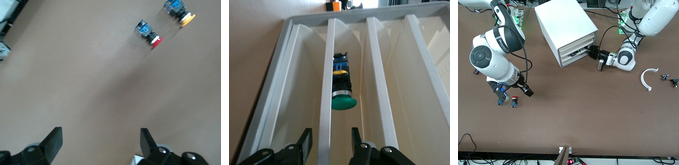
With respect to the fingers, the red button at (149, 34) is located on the right.
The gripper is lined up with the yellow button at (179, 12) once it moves 19.1 centimetres right and 22.3 centimetres up.
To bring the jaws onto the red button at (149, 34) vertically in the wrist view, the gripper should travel 16.9 centimetres up.
